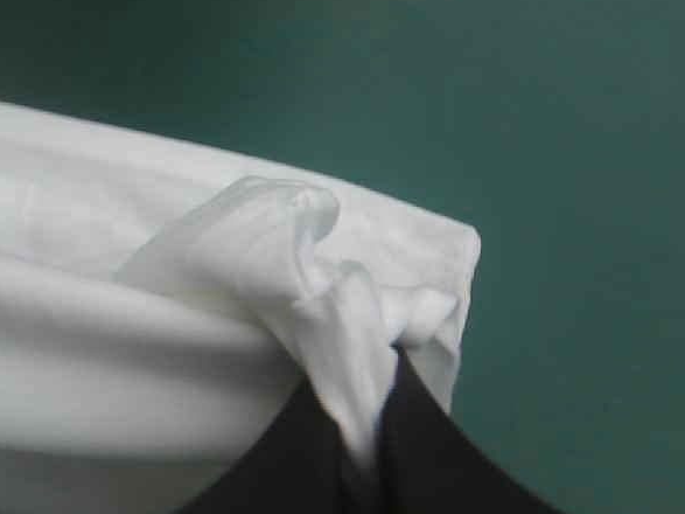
<question>How far from the camera would you say the point at (475, 254) is? Reply in plain English.</question>
<answer>I'd estimate 28.3cm.</answer>
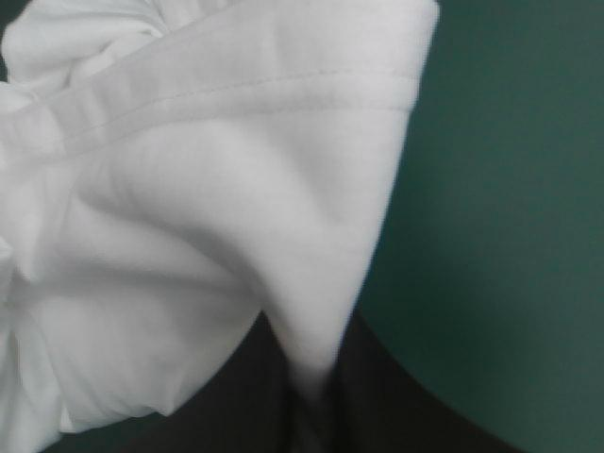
<question>How far from the camera would you say the point at (322, 384) is? Reply in plain English.</question>
<answer>I'd estimate 9.8cm.</answer>
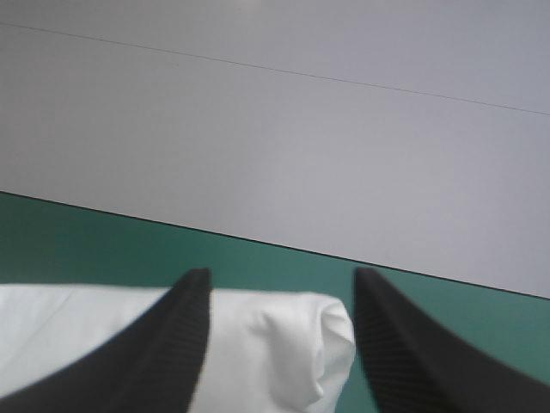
<question>How far from the camera would you say the point at (492, 323) is? Reply in plain English.</question>
<answer>I'd estimate 34.9cm.</answer>
